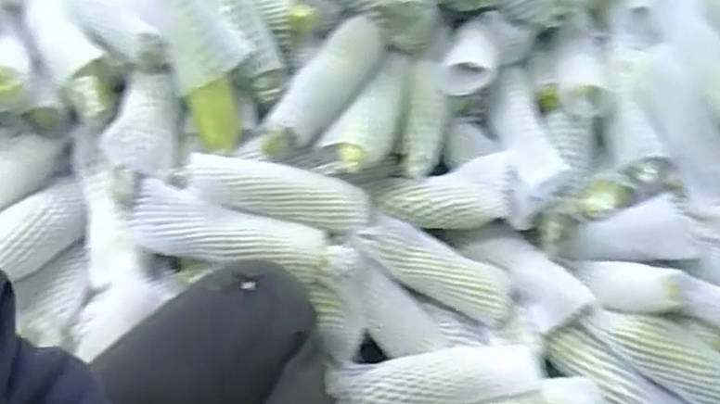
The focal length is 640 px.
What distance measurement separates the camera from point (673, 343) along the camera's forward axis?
2.496ft

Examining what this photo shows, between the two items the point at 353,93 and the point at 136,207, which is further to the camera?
the point at 353,93

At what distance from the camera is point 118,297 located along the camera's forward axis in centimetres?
74.3

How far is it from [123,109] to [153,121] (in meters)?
0.050

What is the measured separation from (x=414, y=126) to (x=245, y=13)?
0.261 metres

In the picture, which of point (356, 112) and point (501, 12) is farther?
point (501, 12)

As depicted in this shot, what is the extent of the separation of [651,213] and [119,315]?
65.5 cm

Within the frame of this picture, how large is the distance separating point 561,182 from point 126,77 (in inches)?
22.18

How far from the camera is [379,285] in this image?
31.45 inches

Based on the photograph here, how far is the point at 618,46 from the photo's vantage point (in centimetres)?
90.5

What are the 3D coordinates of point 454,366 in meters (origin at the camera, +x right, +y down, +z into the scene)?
(0.108, 0.188, 0.736)

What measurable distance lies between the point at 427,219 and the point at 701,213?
13.06 inches

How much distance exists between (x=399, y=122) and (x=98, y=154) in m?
0.378

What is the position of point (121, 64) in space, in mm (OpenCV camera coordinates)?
(-295, -170, 795)

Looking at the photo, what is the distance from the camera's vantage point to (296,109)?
80.4 cm

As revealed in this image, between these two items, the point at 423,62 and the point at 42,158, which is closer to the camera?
the point at 42,158

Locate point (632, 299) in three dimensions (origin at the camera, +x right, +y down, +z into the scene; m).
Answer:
(0.331, 0.119, 0.783)

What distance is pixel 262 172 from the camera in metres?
0.769

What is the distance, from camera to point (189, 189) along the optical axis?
29.39 inches

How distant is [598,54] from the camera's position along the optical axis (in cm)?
90.5

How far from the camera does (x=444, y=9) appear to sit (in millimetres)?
906
